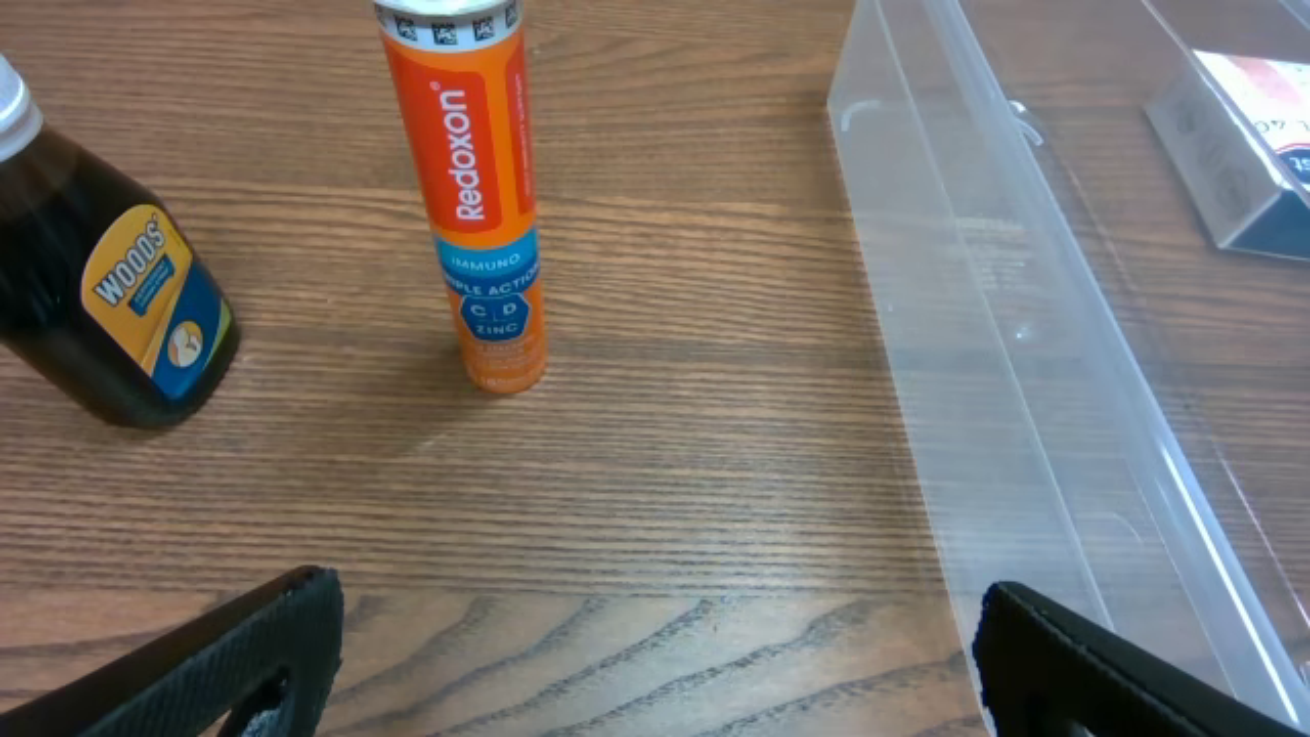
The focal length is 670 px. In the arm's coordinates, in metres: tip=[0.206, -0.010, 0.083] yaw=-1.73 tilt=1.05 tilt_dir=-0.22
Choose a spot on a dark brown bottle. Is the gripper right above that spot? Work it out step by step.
Dark brown bottle: pixel (93, 277)
Where the gripper would land: (617, 698)
Error right in the picture ≈ -0.135 m
Error up in the picture ≈ 0.085 m
Picture right, in the arm's axes = (cos(yaw), sin(yaw)) = (cos(-1.73), sin(-1.73)) = (-0.159, -0.987)
Picture up, in the arm's axes = (-sin(yaw), cos(yaw)) = (0.987, -0.159)
Move = error right × picture right + error up × picture up = -0.135 × (-0.159, -0.987) + 0.085 × (0.987, -0.159) = (0.105, 0.120) m
Goal = tip + move = (0.206, -0.010) + (0.105, 0.120) = (0.311, 0.110) m
Length of the move = √(0.105² + 0.120²) = 0.159 m
Lined up (within 0.02 m)? 0.159 ≥ 0.02, so no
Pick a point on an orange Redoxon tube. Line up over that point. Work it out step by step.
Orange Redoxon tube: pixel (471, 185)
Where the gripper would land: (617, 698)
Error right in the picture ≈ -0.040 m
Error up in the picture ≈ 0.093 m
Picture right, in the arm's axes = (cos(yaw), sin(yaw)) = (cos(-1.73), sin(-1.73)) = (-0.159, -0.987)
Picture up, in the arm's axes = (-sin(yaw), cos(yaw)) = (0.987, -0.159)
Move = error right × picture right + error up × picture up = -0.040 × (-0.159, -0.987) + 0.093 × (0.987, -0.159) = (0.098, 0.025) m
Goal = tip + move = (0.206, -0.010) + (0.098, 0.025) = (0.304, 0.015) m
Length of the move = √(0.098² + 0.025²) = 0.101 m
Lined up before the move (within 0.02 m)? 0.101 ≥ 0.02, so no
